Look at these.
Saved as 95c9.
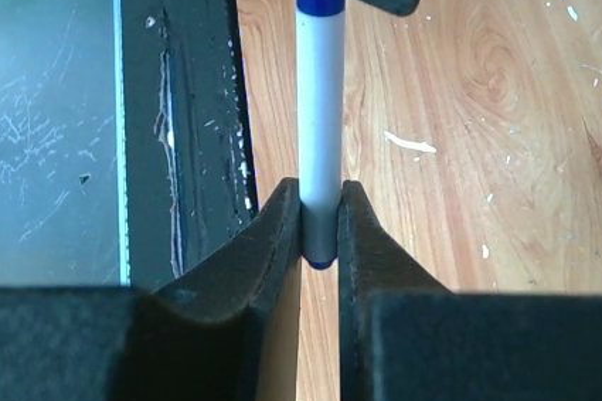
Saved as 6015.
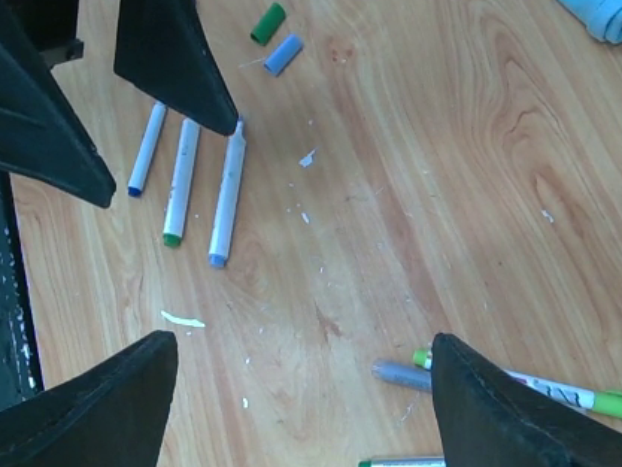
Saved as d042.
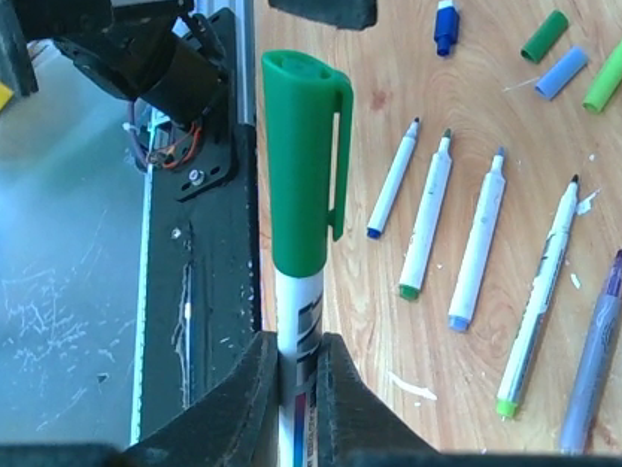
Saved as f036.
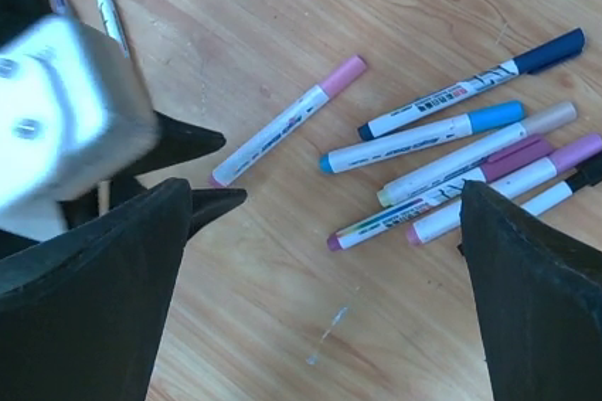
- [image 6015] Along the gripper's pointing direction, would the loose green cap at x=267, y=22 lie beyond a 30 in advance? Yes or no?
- No
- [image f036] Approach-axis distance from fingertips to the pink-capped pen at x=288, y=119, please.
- 5.5 in
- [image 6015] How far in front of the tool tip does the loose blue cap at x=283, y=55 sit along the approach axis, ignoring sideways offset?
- 12.0 in
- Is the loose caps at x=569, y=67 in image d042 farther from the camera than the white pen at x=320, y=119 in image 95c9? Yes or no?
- Yes
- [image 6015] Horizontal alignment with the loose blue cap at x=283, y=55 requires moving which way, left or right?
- Left
